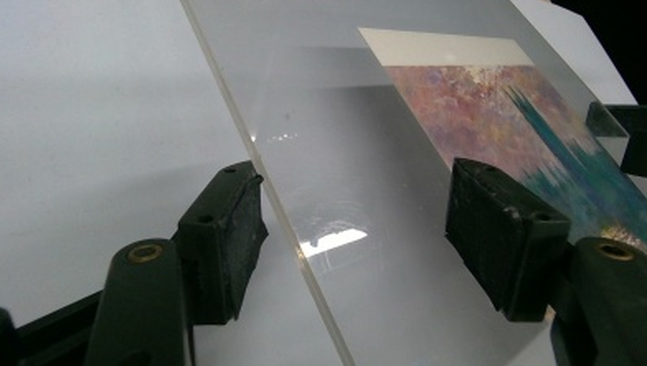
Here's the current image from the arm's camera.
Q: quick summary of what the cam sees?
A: Two gripper fingers are open around the edge of a clear sheet, with a colourful painting-like picture on the right.
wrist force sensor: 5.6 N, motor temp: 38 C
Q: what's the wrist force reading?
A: 5.6 N
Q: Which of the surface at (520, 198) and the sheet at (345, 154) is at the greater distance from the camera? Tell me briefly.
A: Looks like the sheet at (345, 154).
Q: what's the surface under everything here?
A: It's a plain white or light grey surface.
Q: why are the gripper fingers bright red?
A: They aren't, they're black.
